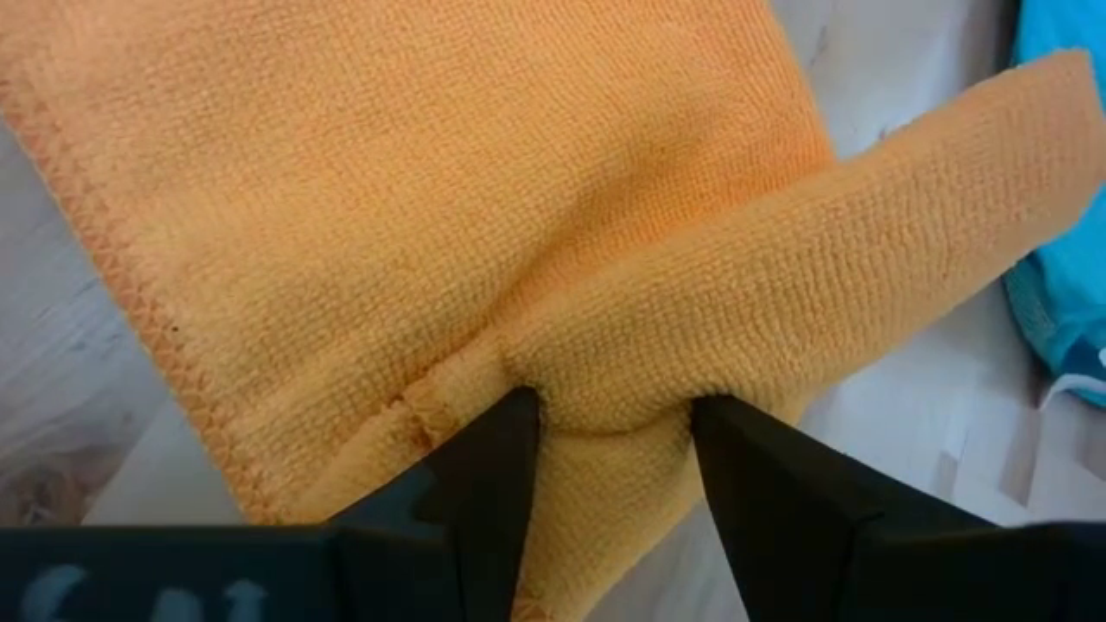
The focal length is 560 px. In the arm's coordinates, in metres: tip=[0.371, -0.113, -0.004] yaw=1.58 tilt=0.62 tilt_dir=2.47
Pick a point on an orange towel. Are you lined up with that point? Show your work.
Orange towel: at (603, 401)
Going straight down, the gripper lands at: (609, 414)
Offset right in the image ≈ -0.006 m
Offset up in the image ≈ 0.003 m
Image right, in the arm's axes = (cos(yaw), sin(yaw)) = (cos(1.58), sin(1.58)) = (-0.009, 1.000)
Image up, in the arm's axes = (-sin(yaw), cos(yaw)) = (-1.000, -0.009)
Move = offset right * image right + offset up * image up = -0.006 * (-0.009, 1.000) + 0.003 * (-1.000, -0.009) = (-0.003, -0.006) m
Target = tip + move = (0.371, -0.113) + (-0.003, -0.006) = (0.368, -0.119) m
Distance to move = sqrt((-0.003)^2 + (-0.006)^2) = 0.007 m
Lined up (within 0.02 m)? 0.007 < 0.02, so yes
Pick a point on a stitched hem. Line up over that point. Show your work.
Stitched hem: at (424, 406)
Going straight down, the gripper lands at: (609, 414)
Offset right in the image ≈ -0.036 m
Offset up in the image ≈ 0.002 m
Image right, in the arm's axes = (cos(yaw), sin(yaw)) = (cos(1.58), sin(1.58)) = (-0.009, 1.000)
Image up, in the arm's axes = (-sin(yaw), cos(yaw)) = (-1.000, -0.009)
Move = offset right * image right + offset up * image up = -0.036 * (-0.009, 1.000) + 0.002 * (-1.000, -0.009) = (-0.002, -0.036) m
Target = tip + move = (0.371, -0.113) + (-0.002, -0.036) = (0.369, -0.149) m
Distance to move = sqrt((-0.002)^2 + (-0.036)^2) = 0.036 m
Lined up to begin with (within 0.02 m)? 0.036 >= 0.02, so no
